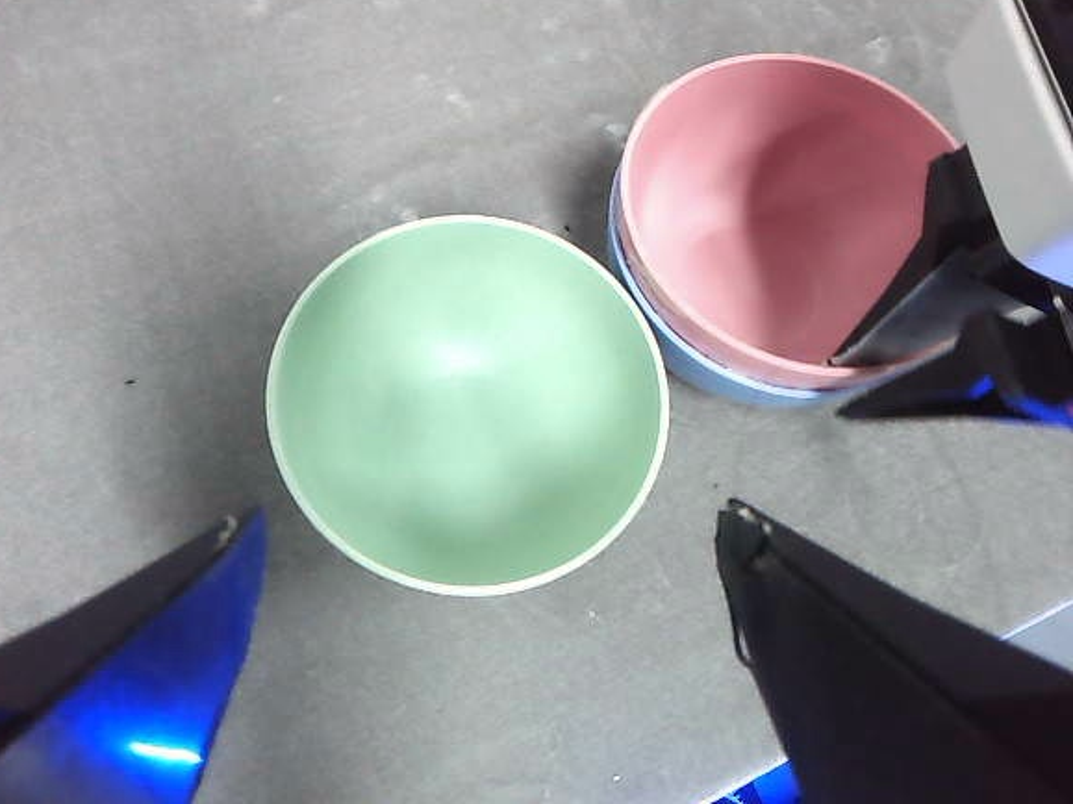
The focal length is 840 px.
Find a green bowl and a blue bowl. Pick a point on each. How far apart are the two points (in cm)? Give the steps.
Green bowl: at (464, 408), depth ≈ 39.5 cm
Blue bowl: at (703, 369), depth ≈ 34.3 cm
Offset across the image ≈ 10.1 cm
Depth offset = 39.5 − 34.3 = 5.2 cm
Total distance = √(offset across the image² + depth offset²) = √(10.1² + 5.2²) = 11.4 cm
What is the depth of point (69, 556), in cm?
36.3
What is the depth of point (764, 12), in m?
0.51
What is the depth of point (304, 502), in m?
0.30
